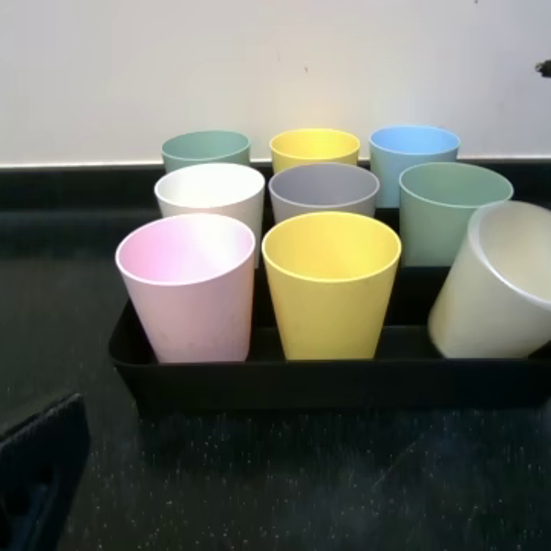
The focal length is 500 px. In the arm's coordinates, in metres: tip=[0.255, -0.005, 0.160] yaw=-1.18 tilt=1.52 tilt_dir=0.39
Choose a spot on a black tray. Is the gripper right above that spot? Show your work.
Black tray: at (339, 380)
Where the gripper would land: below the image
Error right in the image ≈ 0.013 m
Error up in the image ≈ 0.145 m
Image right, in the arm's axes = (cos(yaw), sin(yaw)) = (cos(-1.18), sin(-1.18)) = (0.381, -0.925)
Image up, in the arm's axes = (-sin(yaw), cos(yaw)) = (0.925, 0.381)
Move = error right * image right + error up * image up = 0.013 * (0.381, -0.925) + 0.145 * (0.925, 0.381) = (0.139, 0.043) m
Target = tip + move = (0.255, -0.005) + (0.139, 0.043) = (0.394, 0.038) m
Distance to move = sqrt(0.139^2 + 0.043^2) = 0.145 m
Lined up (within 0.02 m)? 0.145 >= 0.02, so no
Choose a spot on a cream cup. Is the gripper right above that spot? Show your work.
Cream cup: at (510, 290)
Where the gripper would land: below the image
Error right in the image ≈ 0.096 m
Error up in the image ≈ 0.149 m
Image right, in the arm's axes = (cos(yaw), sin(yaw)) = (cos(-1.18), sin(-1.18)) = (0.381, -0.925)
Image up, in the arm's axes = (-sin(yaw), cos(yaw)) = (0.925, 0.381)
Move = error right * image right + error up * image up = 0.096 * (0.381, -0.925) + 0.149 * (0.925, 0.381) = (0.174, -0.032) m
Target = tip + move = (0.255, -0.005) + (0.174, -0.032) = (0.429, -0.037) m
Distance to move = sqrt(0.174^2 + (-0.032)^2) = 0.177 m
Lined up (within 0.02 m)? 0.177 >= 0.02, so no
